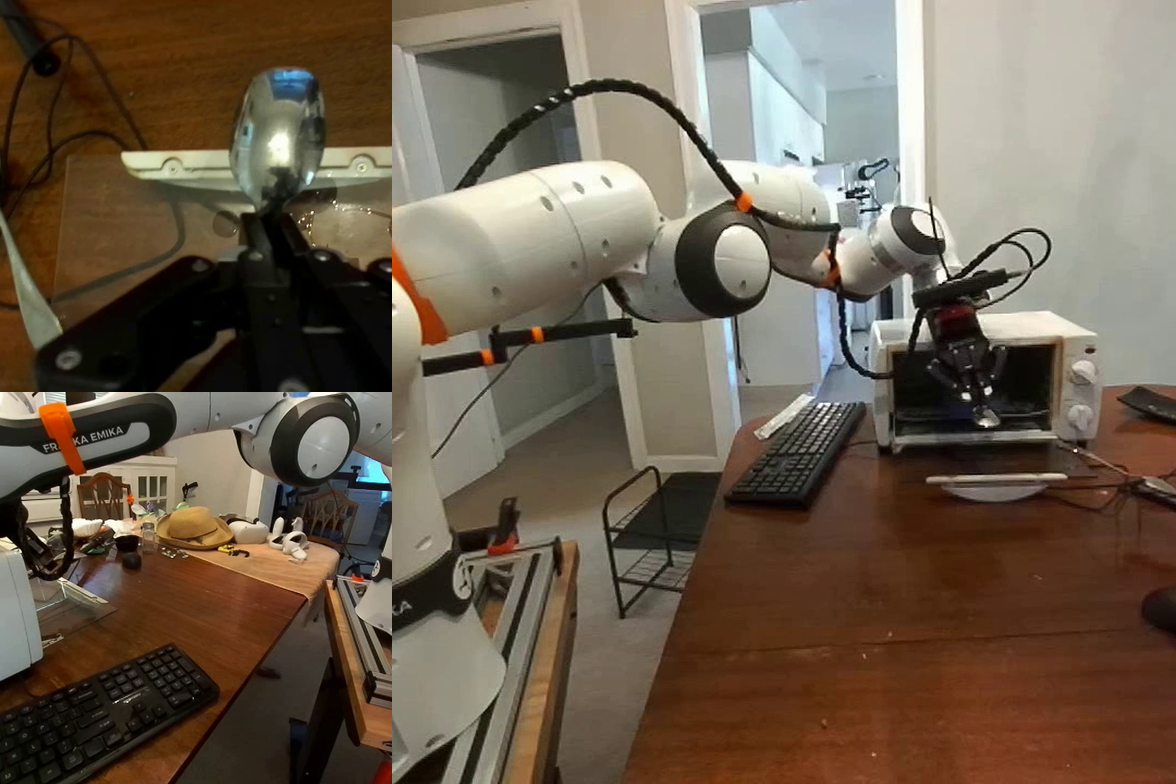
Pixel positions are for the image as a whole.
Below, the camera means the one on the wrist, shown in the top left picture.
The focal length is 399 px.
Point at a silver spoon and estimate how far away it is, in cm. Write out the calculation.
Position in the image: (279, 136)
Edges: (262, 211), (296, 68)
Apparent size = √((296 - 262)² + (211 - 68)²) = 147 px
Real size ≈ 5.8 cm
Depth = focal length · real size / apparent size = 399 · 5.8 / 147 = 15.7 cm
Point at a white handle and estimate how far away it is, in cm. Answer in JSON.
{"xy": [196, 158], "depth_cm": 26.5}
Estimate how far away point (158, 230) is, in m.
0.301
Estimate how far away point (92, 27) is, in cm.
35.8
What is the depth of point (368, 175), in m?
0.247
